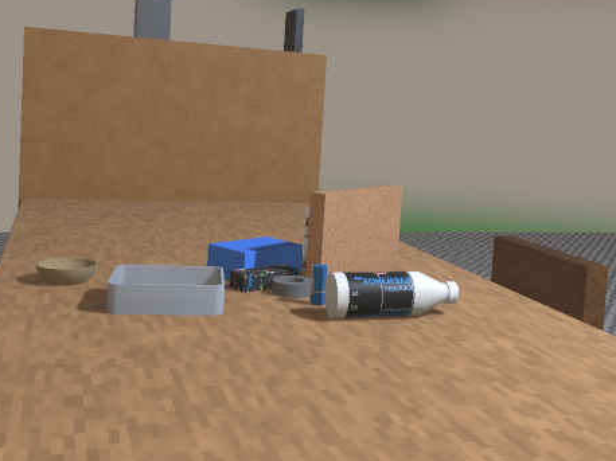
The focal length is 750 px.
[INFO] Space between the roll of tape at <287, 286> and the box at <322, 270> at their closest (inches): 1.0
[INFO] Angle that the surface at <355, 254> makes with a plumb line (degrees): 0
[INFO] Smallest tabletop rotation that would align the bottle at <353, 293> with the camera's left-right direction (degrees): 15
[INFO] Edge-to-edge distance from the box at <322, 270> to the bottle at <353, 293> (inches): 1.0
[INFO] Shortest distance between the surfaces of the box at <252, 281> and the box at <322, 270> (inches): 3.6
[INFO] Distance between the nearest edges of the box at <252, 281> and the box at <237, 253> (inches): 0.3
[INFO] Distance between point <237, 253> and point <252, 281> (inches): 2.7
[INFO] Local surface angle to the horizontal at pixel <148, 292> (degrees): 88
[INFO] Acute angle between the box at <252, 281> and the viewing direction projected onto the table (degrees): 51
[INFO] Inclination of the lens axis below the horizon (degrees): 9
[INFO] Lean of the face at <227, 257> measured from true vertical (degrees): 1
